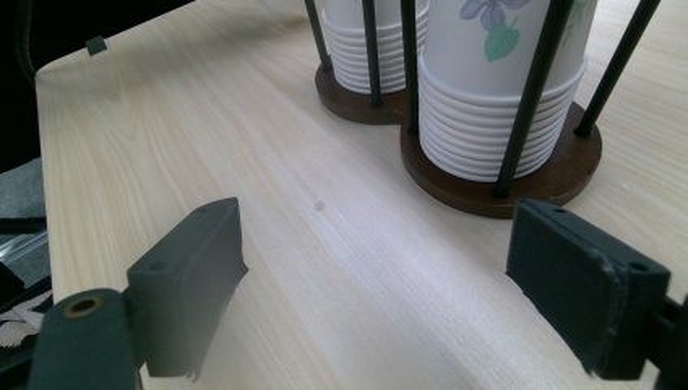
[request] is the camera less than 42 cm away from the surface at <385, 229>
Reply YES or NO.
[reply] YES
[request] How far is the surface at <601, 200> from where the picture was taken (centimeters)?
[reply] From where the picture was taken, the surface at <601, 200> is about 17.7 cm away.
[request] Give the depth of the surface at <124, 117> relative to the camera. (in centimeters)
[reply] Relative to the camera, the surface at <124, 117> sits at a depth of 30.7 cm.
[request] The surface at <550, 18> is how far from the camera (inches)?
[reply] Measured from the camera, the surface at <550, 18> is 4.3 in away.
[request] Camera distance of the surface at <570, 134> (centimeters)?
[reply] Measured from the camera, the surface at <570, 134> is 19.3 cm away.
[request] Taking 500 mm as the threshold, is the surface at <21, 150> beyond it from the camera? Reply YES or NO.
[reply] YES
